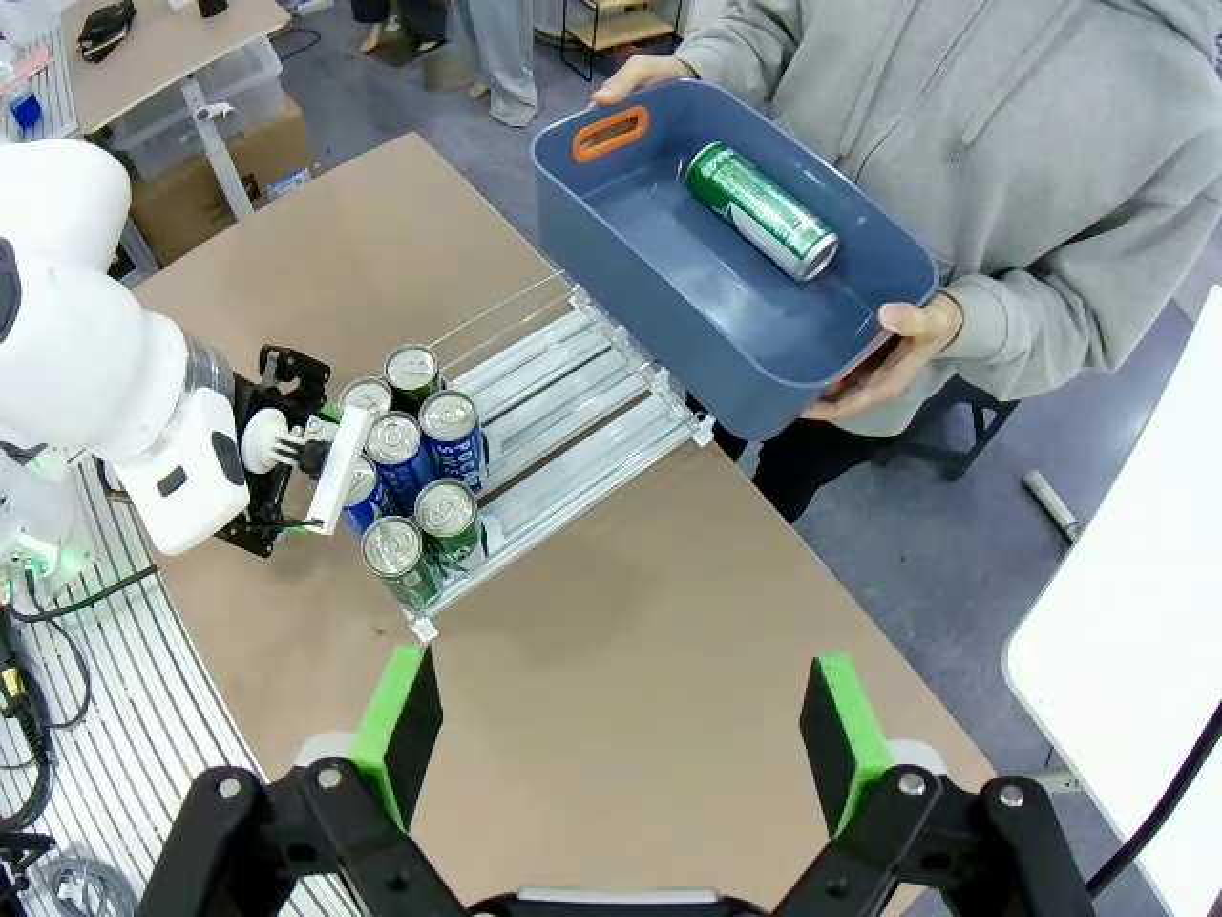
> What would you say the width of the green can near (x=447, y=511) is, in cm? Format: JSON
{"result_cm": 4.7}
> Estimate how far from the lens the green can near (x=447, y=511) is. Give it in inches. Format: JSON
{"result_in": 21.9}
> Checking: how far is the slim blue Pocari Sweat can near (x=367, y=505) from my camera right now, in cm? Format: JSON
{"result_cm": 56.7}
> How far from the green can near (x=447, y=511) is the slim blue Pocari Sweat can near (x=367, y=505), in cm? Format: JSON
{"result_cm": 7.6}
